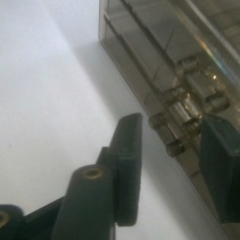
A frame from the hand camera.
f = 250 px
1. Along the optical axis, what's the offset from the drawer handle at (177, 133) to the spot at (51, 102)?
The spot at (51, 102) is farther by 30 millimetres.
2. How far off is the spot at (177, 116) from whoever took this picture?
172 millimetres, roughly.
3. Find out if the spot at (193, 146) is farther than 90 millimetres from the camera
yes
